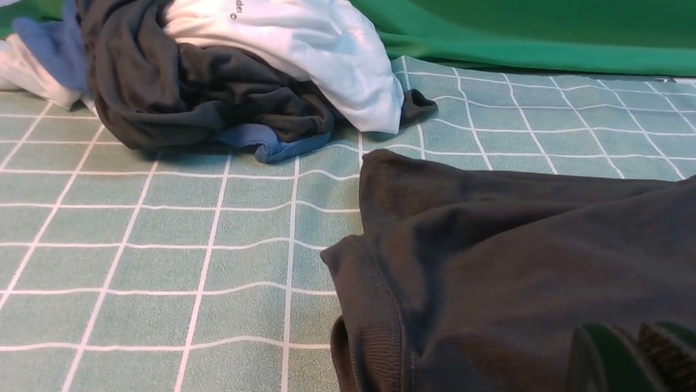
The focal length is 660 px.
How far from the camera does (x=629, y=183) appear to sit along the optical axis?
44.6 centimetres

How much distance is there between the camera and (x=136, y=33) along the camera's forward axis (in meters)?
0.447

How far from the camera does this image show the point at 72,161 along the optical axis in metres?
0.448

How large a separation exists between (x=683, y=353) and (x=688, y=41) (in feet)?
2.136

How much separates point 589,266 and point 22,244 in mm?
301

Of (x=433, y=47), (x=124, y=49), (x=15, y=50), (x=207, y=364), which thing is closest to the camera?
(x=207, y=364)

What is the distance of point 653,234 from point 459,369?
163mm

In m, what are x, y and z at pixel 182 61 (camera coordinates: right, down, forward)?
(-0.108, -0.088, 0.438)

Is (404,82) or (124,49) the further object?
(404,82)

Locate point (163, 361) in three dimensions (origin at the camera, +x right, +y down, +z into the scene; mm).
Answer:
(-84, 76, 304)

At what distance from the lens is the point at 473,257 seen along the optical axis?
1.072ft

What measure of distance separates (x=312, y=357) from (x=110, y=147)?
0.796 feet

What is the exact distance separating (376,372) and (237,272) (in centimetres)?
13.7

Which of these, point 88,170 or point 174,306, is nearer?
point 174,306

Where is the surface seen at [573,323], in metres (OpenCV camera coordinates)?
(0.094, 0.054, 0.273)

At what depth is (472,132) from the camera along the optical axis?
516 millimetres

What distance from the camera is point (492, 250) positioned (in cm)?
33.0

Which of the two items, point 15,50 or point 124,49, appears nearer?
point 124,49

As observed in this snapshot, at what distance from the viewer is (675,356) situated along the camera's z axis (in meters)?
0.098

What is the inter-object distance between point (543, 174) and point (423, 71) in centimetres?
18.2

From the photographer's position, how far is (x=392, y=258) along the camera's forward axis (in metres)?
0.306

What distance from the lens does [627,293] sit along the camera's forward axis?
294 millimetres

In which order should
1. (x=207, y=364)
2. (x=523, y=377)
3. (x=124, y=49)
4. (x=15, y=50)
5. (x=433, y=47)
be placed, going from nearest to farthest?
(x=523, y=377) → (x=207, y=364) → (x=124, y=49) → (x=15, y=50) → (x=433, y=47)
